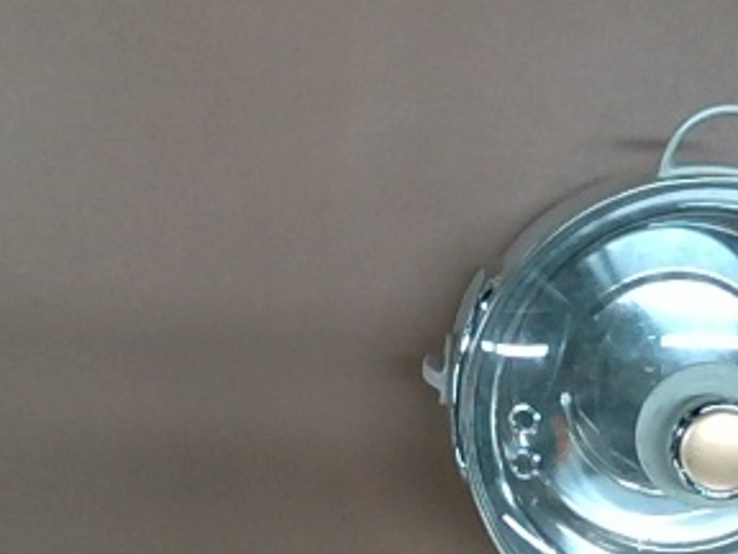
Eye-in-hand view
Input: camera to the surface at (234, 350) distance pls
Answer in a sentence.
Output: The surface at (234, 350) lies at roughly 641 mm from the camera.
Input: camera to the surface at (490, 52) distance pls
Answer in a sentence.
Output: The surface at (490, 52) lies at roughly 602 mm from the camera.
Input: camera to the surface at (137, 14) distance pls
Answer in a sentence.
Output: The surface at (137, 14) lies at roughly 635 mm from the camera.
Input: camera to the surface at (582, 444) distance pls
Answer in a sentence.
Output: The surface at (582, 444) lies at roughly 553 mm from the camera.
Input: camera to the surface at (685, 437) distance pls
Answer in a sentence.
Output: The surface at (685, 437) lies at roughly 419 mm from the camera.
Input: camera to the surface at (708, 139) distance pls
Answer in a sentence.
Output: The surface at (708, 139) lies at roughly 584 mm from the camera.
